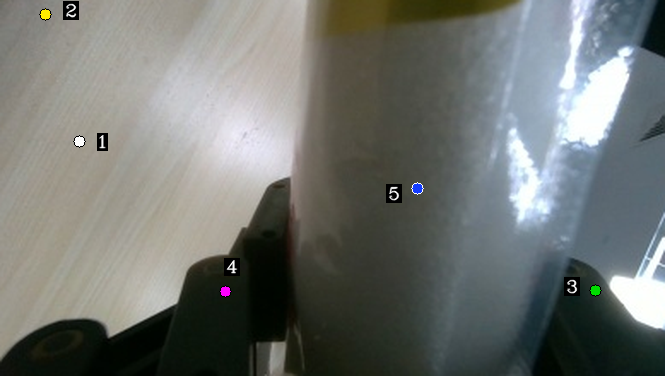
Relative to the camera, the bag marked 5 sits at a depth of 5 cm.
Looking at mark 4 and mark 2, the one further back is mark 2.
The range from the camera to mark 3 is 7 cm.
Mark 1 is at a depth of 17 cm.
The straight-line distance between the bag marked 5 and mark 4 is 4 cm.
